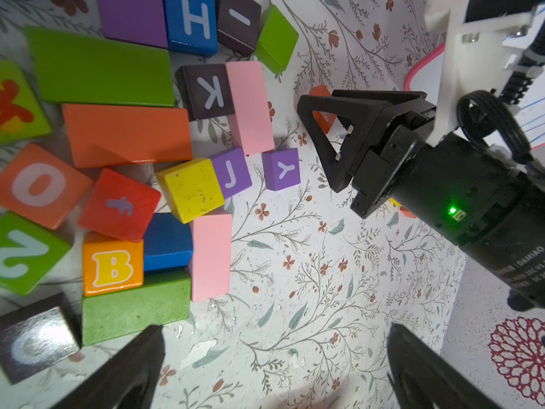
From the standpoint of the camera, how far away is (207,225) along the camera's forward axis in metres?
0.17

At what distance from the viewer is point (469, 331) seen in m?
0.66

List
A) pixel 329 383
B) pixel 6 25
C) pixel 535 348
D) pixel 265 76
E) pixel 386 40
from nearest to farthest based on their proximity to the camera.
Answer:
pixel 6 25
pixel 265 76
pixel 386 40
pixel 329 383
pixel 535 348

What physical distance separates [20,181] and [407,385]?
0.597 feet

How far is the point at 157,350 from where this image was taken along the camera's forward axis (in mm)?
91

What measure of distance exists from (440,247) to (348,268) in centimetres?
31.6

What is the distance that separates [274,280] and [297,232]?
0.05m

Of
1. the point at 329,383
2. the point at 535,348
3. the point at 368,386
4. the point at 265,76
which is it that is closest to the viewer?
the point at 265,76

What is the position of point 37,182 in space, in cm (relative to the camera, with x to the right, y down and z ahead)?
(-11.3, -1.0, 11.8)

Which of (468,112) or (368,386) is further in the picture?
(368,386)

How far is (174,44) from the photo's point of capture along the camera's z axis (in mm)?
141

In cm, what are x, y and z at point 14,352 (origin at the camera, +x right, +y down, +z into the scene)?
(-12.8, 6.9, 12.2)

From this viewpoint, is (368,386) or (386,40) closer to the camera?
(386,40)

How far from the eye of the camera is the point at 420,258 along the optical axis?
436mm

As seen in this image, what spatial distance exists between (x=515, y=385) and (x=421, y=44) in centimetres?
82.8

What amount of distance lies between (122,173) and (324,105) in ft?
0.46

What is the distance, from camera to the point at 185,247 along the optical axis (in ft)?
0.53

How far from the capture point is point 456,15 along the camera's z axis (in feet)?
0.35

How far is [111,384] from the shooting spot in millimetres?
68

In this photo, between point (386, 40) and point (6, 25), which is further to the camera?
point (386, 40)

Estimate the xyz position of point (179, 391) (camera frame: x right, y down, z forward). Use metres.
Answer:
(-0.074, 0.142, 0.194)

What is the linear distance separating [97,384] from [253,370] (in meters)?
0.20

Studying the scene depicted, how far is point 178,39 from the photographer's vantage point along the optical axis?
0.14 meters
